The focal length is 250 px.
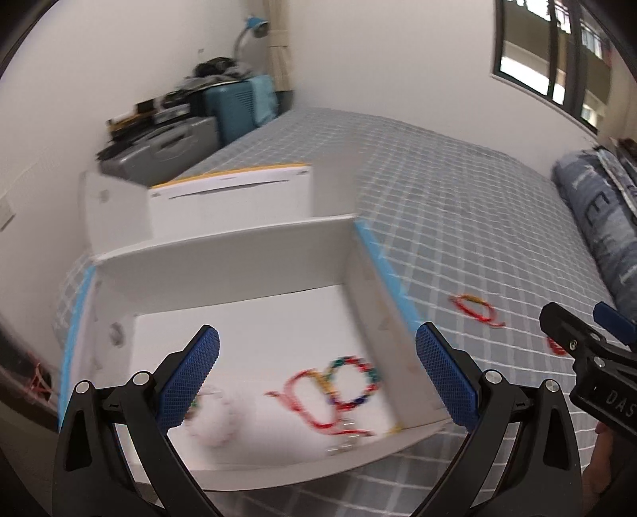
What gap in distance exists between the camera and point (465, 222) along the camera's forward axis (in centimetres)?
52.4

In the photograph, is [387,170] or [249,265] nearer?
[249,265]

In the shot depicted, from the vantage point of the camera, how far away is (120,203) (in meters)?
0.287

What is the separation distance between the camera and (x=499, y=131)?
774 mm

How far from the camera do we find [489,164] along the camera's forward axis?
77.6cm

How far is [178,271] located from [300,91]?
120.8 centimetres

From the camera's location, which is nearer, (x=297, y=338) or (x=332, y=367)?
(x=332, y=367)

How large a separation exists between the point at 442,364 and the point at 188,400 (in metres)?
0.102

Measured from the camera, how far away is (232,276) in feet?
0.944

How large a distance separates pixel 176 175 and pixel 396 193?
70.2cm

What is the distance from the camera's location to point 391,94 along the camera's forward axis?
35.67 inches

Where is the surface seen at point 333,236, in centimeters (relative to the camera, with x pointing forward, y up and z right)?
(28.4, 2.9, 1.9)

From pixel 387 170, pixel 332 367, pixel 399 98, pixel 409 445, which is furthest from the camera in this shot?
pixel 399 98

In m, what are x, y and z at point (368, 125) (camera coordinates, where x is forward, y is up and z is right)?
(0.926, 0.587, 0.223)

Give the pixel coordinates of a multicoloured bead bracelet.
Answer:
[354, 382]

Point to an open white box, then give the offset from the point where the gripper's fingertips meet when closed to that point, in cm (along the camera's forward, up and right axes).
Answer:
[223,255], offset (13.0, 4.2, -10.4)

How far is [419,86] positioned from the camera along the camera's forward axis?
32.48 inches

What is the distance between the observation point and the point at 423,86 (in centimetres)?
81.6

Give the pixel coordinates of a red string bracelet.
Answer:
[315,406]

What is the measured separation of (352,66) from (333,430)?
1.290m
